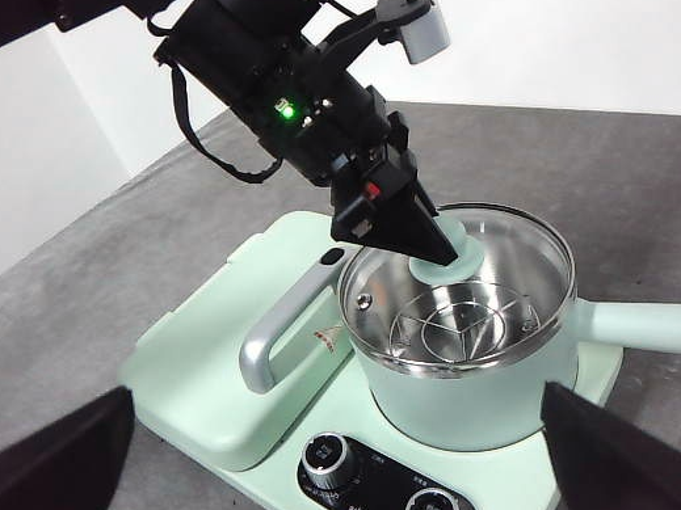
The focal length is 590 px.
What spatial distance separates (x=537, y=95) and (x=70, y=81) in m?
1.17

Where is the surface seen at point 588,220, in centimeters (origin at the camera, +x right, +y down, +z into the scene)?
(25.5, -3.5, 61.3)

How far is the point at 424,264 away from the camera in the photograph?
0.38m

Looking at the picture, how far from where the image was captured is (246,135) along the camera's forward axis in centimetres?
100.5

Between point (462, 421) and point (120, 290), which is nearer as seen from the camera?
point (462, 421)

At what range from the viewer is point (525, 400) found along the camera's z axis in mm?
369

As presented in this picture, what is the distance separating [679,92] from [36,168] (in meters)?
1.40

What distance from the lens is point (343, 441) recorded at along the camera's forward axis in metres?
0.40

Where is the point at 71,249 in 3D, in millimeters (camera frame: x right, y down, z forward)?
(-391, -8, 861)

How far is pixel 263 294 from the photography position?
52.3 centimetres

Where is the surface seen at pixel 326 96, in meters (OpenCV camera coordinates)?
(-0.008, -0.087, 0.324)

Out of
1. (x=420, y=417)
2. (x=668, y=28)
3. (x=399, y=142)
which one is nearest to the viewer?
(x=399, y=142)

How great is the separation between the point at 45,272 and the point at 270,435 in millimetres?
554

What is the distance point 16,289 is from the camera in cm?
82.0

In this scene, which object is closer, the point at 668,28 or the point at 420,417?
the point at 420,417

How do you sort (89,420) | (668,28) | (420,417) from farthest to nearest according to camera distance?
1. (668,28)
2. (420,417)
3. (89,420)

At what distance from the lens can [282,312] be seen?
44.6 centimetres

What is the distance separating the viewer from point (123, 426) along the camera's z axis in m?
0.12

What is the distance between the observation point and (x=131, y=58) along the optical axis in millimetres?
1276

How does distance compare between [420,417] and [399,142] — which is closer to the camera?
[399,142]

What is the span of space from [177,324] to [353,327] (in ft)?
0.67

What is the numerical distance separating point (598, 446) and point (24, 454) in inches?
3.61

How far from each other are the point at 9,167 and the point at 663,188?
1.41 m
